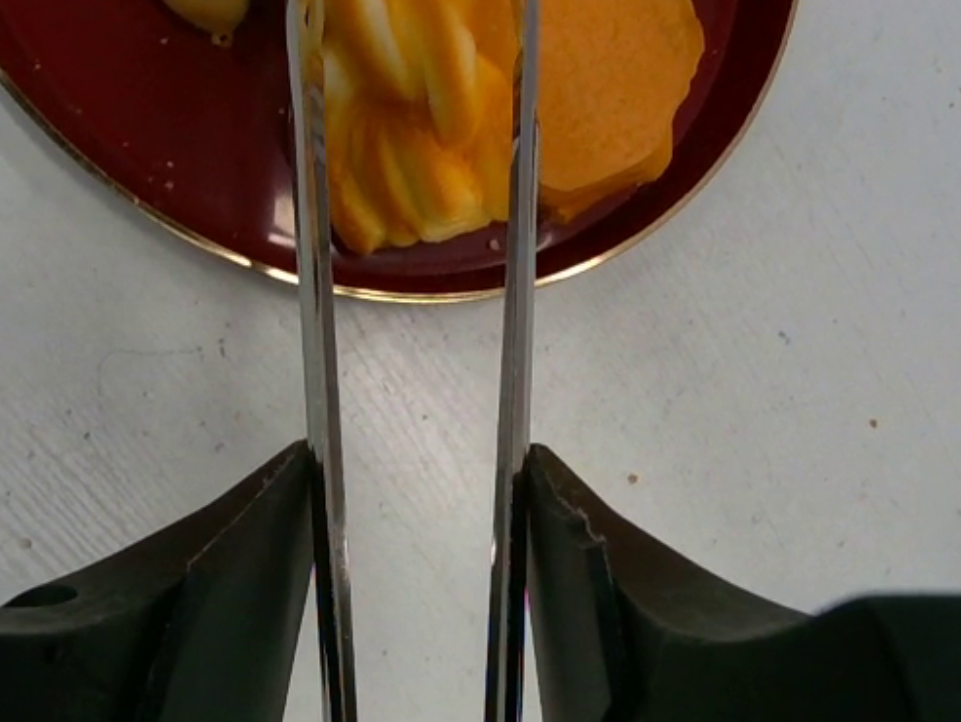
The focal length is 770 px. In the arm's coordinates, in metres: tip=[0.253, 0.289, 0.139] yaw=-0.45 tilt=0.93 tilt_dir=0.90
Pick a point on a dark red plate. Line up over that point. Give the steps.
Dark red plate: pixel (80, 82)
Where the gripper would land: (333, 424)
Gap right in the image ≈ -0.082 m
Gap up in the image ≈ 0.107 m
Image right, in the arm's axes = (cos(yaw), sin(yaw)) = (cos(-0.45), sin(-0.45)) = (0.900, -0.435)
Image up, in the arm's axes = (-sin(yaw), cos(yaw)) = (0.435, 0.900)
Move = gap right × image right + gap up × image up = -0.082 × (0.900, -0.435) + 0.107 × (0.435, 0.900) = (-0.027, 0.132) m
Target = tip + move = (0.253, 0.289) + (-0.027, 0.132) = (0.226, 0.421) m
Distance to move = √((-0.027)² + 0.132²) = 0.135 m
Lined up before the move (within 0.02 m)? 0.135 ≥ 0.02, so no
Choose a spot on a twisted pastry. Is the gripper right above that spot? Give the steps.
Twisted pastry: pixel (402, 82)
Where the gripper would land: (333, 424)
Gap right in the image ≈ 0.012 m
Gap up in the image ≈ 0.101 m
Image right, in the arm's axes = (cos(yaw), sin(yaw)) = (cos(-0.45), sin(-0.45)) = (0.900, -0.435)
Image up, in the arm's axes = (-sin(yaw), cos(yaw)) = (0.435, 0.900)
Move = gap right × image right + gap up × image up = 0.012 × (0.900, -0.435) + 0.101 × (0.435, 0.900) = (0.055, 0.086) m
Target = tip + move = (0.253, 0.289) + (0.055, 0.086) = (0.308, 0.375) m
Distance to move = √(0.055² + 0.086²) = 0.102 m
Lined up (within 0.02 m)? 0.102 ≥ 0.02, so no
